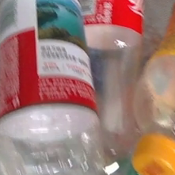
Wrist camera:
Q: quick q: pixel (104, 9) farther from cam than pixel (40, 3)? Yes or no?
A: Yes
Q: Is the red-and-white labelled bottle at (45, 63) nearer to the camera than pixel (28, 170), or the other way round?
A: The red-and-white labelled bottle at (45, 63)
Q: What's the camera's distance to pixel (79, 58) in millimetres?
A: ~197 millimetres
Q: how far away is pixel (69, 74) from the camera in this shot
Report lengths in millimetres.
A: ~185 millimetres
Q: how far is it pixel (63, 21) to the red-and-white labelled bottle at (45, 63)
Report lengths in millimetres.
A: ~35 millimetres
